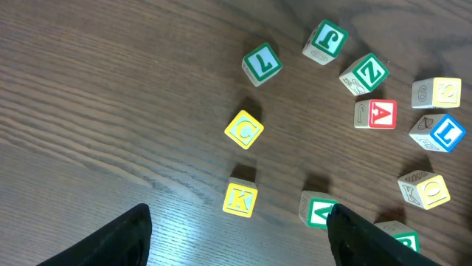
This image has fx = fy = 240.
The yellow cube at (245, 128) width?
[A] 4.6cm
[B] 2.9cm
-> B
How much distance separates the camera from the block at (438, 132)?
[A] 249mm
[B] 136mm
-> A
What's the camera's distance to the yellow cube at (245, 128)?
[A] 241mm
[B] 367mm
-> A
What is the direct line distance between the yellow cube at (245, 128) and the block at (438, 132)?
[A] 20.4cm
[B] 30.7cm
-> A
